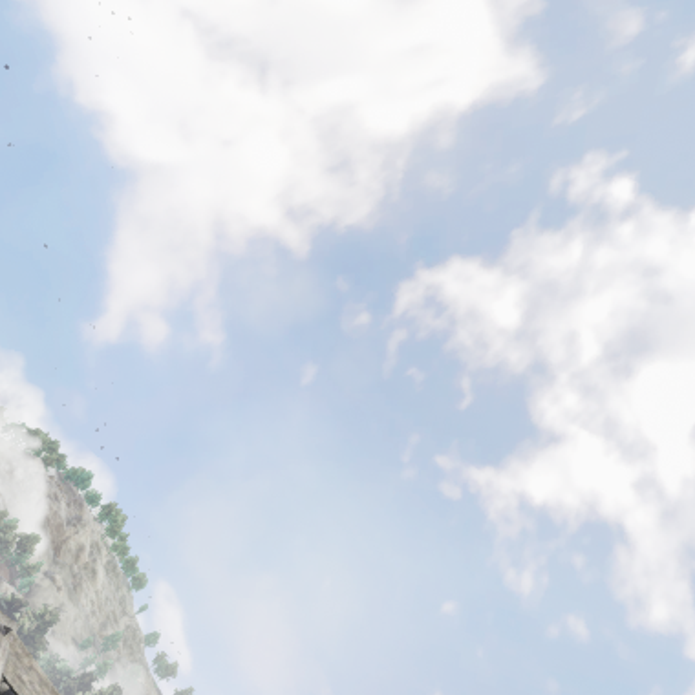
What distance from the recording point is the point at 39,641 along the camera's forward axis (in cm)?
5832

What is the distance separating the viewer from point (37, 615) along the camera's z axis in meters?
60.2

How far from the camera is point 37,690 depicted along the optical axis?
7.81 m

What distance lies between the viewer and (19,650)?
25.4 ft

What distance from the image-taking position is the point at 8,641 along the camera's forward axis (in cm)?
766
